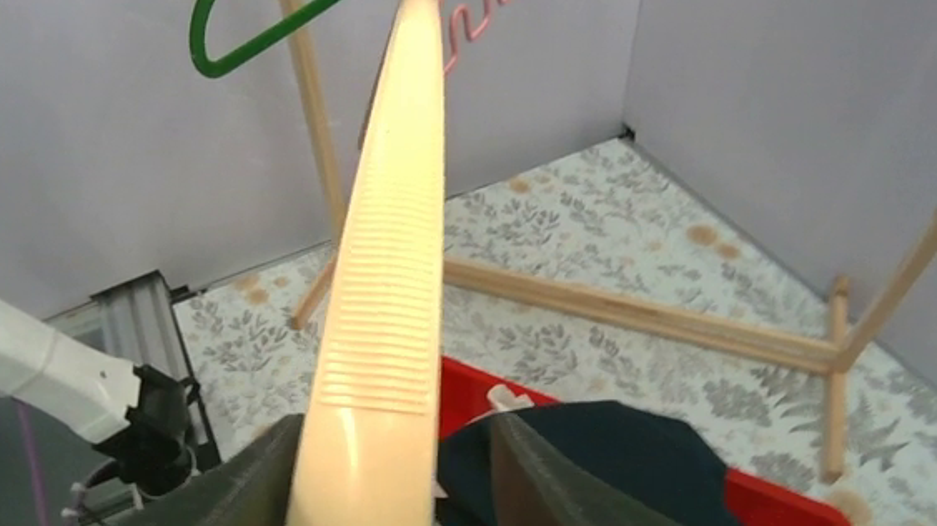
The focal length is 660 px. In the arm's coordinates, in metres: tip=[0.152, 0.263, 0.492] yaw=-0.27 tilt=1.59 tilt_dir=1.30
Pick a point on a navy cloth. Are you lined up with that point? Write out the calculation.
Navy cloth: pixel (646, 453)
Spot straight below the gripper: (398, 427)
Error right in the picture ≈ 0.165 m
Error up in the picture ≈ 0.198 m (measured parallel to the ground, though from here the point appears below the landing spot)
Picture right, in the arm's axes = (cos(yaw), sin(yaw)) = (cos(-0.27), sin(-0.27)) = (0.964, -0.267)
Picture up, in the arm's axes = (-sin(yaw), cos(yaw)) = (0.267, 0.964)
Move = error right × picture right + error up × picture up = 0.165 × (0.964, -0.267) + 0.198 × (0.267, 0.964) = (0.212, 0.147) m
Goal = tip + move = (0.152, 0.263) + (0.212, 0.147) = (0.364, 0.410) m
Distance to move = √(0.212² + 0.147²) = 0.258 m
Lined up (within 0.02 m)? 0.258 ≥ 0.02, so no
